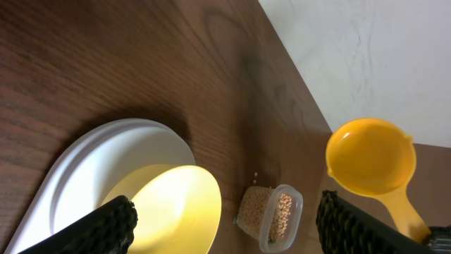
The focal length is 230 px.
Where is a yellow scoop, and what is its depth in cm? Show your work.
Location: (370, 151)
Edge pixels: (370, 197), (412, 144)
Apparent size = √((412 − 370)² + (197 − 144)²) = 68 px
Physical size ≈ 5.5 cm
Depth = focal length × physical size ÷ apparent size = 230 × 5.5 ÷ 68 = 18.6 cm
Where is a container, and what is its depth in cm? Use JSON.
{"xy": [270, 211], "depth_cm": 37.9}
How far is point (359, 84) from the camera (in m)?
0.541
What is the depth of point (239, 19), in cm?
35.5
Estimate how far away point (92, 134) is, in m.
0.190
